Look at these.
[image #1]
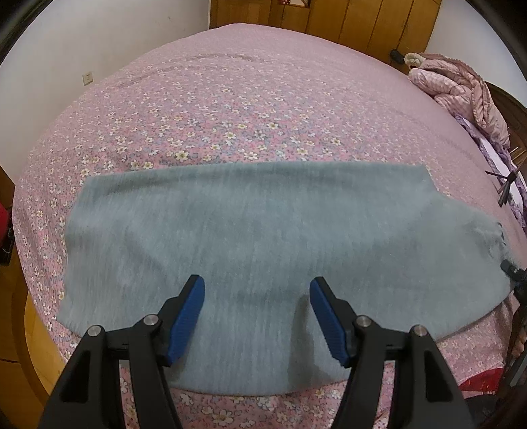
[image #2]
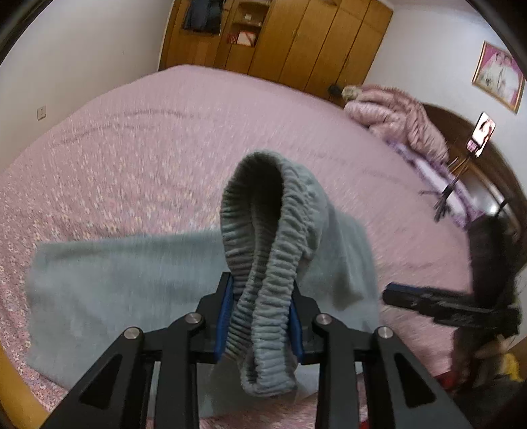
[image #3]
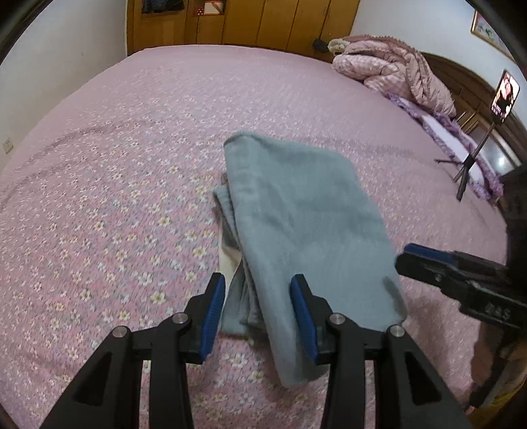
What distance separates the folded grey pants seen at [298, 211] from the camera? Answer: 17.2 centimeters
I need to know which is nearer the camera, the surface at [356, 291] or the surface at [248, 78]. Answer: The surface at [356, 291]
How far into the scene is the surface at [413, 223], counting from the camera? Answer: 25.2 centimeters
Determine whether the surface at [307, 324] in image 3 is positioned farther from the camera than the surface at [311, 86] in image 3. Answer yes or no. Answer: No
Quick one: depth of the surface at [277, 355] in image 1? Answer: 9.2 centimeters
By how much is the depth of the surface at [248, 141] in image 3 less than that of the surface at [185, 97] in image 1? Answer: 3.4 centimeters
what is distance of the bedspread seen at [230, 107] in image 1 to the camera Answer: 20.4 centimeters
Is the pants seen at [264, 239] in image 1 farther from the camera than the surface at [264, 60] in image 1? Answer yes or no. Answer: No
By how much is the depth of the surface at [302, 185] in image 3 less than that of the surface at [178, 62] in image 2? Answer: 209.3 centimeters
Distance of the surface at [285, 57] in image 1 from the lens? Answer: 37.5 centimeters
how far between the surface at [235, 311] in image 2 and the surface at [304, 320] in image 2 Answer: 4.2 centimeters
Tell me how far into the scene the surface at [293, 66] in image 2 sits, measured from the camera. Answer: 218.2 centimeters
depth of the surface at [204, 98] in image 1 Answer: 21.2 centimeters
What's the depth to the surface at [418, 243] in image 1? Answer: 14.1 centimeters
